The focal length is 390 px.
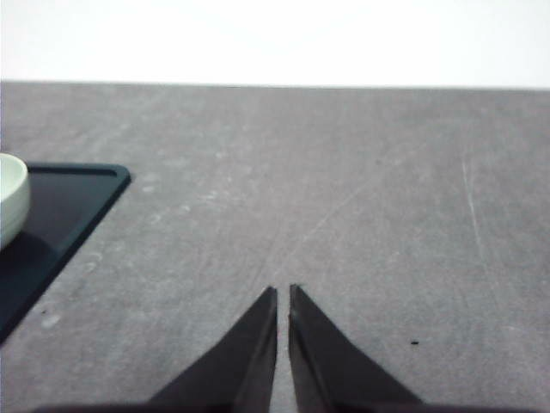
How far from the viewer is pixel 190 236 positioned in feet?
1.11

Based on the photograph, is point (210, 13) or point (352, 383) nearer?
point (352, 383)

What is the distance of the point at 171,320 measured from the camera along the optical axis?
0.26m

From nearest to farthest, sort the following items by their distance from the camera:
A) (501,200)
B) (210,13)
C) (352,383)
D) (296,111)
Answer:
(352,383) → (501,200) → (296,111) → (210,13)

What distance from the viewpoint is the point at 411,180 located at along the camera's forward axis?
1.368ft

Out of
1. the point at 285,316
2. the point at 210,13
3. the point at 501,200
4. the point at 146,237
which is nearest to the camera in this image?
the point at 285,316

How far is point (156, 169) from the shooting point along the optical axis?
0.44 metres

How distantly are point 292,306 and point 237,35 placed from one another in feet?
2.12

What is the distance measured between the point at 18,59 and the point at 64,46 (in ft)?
0.33

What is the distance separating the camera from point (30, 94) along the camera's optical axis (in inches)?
26.01

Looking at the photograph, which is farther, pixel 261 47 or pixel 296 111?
pixel 261 47

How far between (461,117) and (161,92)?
1.584 ft

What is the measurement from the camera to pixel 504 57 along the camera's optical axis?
655 millimetres

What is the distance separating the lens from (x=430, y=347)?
24.5 centimetres

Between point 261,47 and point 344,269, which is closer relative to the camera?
point 344,269

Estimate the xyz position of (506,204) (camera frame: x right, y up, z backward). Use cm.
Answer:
(21.6, 0.1, -37.7)

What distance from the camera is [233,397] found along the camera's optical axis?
0.07m

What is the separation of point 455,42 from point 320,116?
27.9cm

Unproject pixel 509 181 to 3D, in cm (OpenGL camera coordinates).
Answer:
(23.9, 2.5, -41.2)

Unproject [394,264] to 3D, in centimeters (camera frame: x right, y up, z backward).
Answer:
(8.9, -4.7, -30.8)

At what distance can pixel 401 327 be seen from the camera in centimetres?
25.8

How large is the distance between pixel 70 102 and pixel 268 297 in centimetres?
63.6

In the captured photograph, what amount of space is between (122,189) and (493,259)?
1.142 ft
